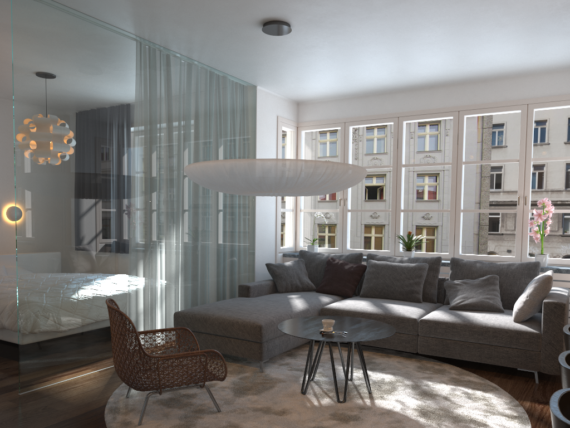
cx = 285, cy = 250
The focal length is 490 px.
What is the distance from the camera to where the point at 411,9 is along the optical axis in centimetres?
360

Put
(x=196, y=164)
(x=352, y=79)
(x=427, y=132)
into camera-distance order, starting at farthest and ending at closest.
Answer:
(x=427, y=132) > (x=352, y=79) > (x=196, y=164)

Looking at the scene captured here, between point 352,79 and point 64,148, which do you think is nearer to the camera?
point 64,148

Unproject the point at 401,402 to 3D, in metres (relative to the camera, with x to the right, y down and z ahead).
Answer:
(0.80, 1.03, 3.36)

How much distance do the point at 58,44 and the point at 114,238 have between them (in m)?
1.50

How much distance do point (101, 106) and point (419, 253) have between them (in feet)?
12.3

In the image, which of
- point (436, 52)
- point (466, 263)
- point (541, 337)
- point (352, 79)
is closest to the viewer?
point (541, 337)

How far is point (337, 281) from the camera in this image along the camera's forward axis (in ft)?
17.6

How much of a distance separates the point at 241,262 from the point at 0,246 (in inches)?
135

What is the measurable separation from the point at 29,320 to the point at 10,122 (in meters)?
4.24

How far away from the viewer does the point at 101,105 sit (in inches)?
154

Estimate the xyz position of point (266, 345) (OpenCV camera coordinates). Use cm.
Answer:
(-15, 77, 401)

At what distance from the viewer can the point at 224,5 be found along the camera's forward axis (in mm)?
3580

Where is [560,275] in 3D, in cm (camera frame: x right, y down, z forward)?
(266, 23, 475)

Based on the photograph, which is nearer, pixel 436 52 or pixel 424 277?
pixel 436 52

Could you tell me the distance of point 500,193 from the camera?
5608 cm

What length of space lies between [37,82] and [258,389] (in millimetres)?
2674

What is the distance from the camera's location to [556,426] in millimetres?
1471

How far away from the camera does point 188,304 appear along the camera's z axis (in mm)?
4888

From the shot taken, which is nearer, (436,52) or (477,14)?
(477,14)

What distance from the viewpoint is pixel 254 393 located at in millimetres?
3480

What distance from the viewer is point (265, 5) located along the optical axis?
3.56 meters

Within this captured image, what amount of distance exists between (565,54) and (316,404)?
389cm
